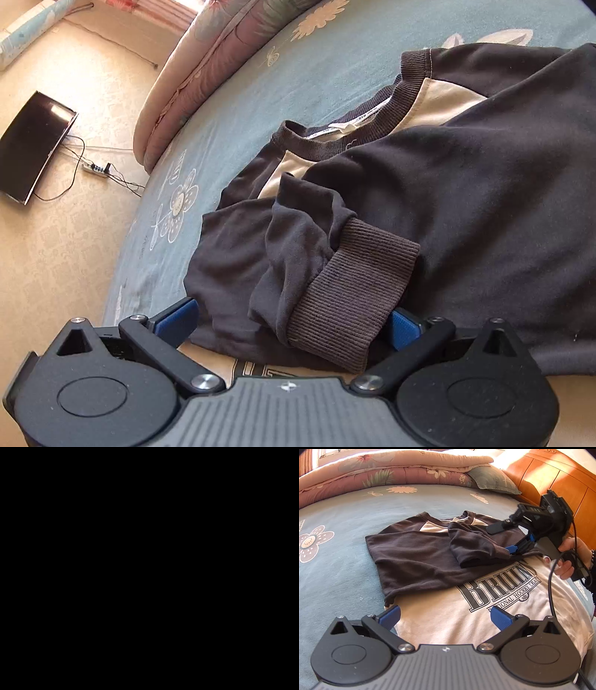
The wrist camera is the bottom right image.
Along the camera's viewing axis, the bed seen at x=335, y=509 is 34.8 cm out.
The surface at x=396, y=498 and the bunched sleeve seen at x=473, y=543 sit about 37.9 cm from each other.
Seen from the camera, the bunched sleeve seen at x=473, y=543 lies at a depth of 26.2 cm.
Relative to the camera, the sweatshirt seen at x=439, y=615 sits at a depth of 18.2 cm.
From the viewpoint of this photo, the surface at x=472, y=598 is 21.4 cm away.
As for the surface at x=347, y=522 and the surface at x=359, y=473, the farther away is the surface at x=359, y=473.
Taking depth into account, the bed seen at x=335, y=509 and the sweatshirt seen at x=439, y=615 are 52.6 cm apart.
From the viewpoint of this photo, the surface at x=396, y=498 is 44.6 cm away.
